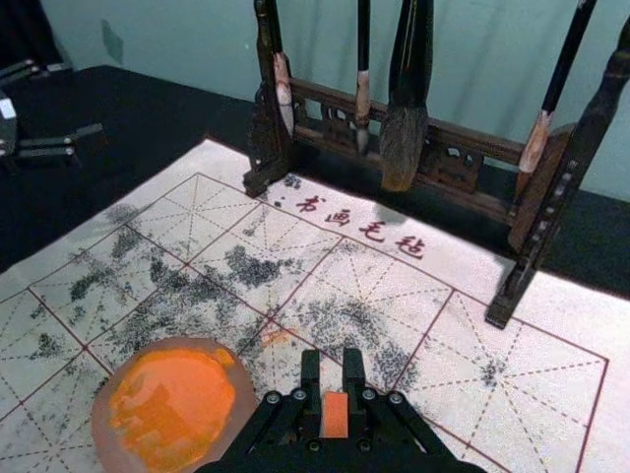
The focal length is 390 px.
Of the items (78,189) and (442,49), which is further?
(78,189)

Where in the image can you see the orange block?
(336, 415)

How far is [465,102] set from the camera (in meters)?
0.368

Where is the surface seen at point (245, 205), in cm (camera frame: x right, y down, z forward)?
(-6.7, -3.1, 38.4)

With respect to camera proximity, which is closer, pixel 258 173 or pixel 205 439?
pixel 205 439

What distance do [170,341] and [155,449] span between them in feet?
0.231

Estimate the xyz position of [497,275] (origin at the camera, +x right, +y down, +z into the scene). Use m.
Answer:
(0.140, 0.029, 0.292)

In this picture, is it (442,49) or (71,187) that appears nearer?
(442,49)

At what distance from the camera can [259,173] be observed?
1.256ft

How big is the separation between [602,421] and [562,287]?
0.307 ft

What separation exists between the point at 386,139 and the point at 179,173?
267 millimetres

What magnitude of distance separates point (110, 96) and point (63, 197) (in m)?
0.262

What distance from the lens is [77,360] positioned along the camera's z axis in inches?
10.99

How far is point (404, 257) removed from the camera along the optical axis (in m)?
0.311

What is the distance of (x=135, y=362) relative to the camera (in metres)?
0.257

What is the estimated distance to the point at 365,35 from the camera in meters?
0.242

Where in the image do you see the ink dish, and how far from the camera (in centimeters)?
[173, 405], 23.0 centimeters

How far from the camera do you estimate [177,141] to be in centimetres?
48.5

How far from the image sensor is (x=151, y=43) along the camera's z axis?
60.2 centimetres
